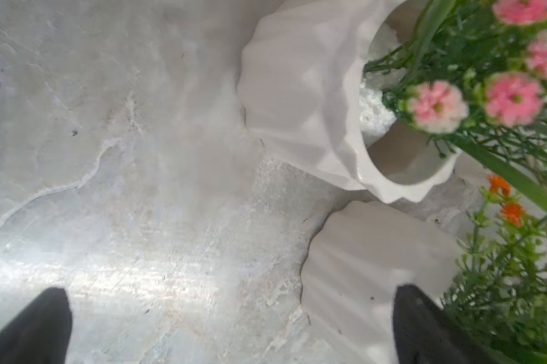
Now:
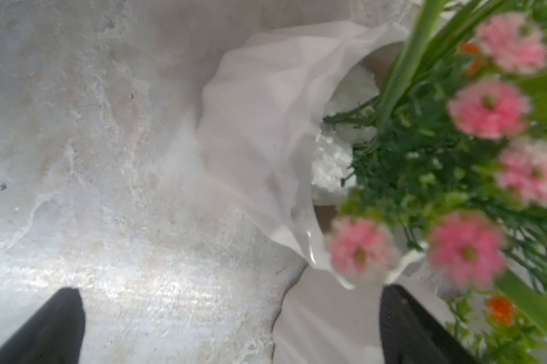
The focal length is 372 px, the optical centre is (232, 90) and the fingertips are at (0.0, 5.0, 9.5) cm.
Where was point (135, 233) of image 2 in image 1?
[185, 178]
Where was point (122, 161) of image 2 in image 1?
[174, 113]
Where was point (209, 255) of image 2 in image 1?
[247, 202]
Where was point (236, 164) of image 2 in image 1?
[281, 107]
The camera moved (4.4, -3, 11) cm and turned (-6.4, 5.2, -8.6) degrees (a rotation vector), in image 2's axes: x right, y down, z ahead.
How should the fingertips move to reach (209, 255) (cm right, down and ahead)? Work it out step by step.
Match in image 1: (247, 202)
Lens distortion: small
Without the rotation = (247, 202) rotated by (6.4, -5.2, 8.6) degrees = (200, 157)
Shift in y = 157 - 255 = -98 px
Pixels from centre = 157 - 90 = 67 px
Depth = (focal length · move down - pixels from centre · move ahead) / shift = (372 · (-3) - 67 · 11) / (-98) = (-1116 - 737) / (-98) = -1853 / (-98) = 18.9 cm
Right of the camera ≈ -1.2 cm
Down from the camera ≈ 7.9 cm
From the fingertips = (right, down, depth) - fingertips = (-1.2, 7.9, 18.9) - (0.0, 5.0, 9.5) = (-1.2, 2.9, 9.4) cm
Between the fingers? no
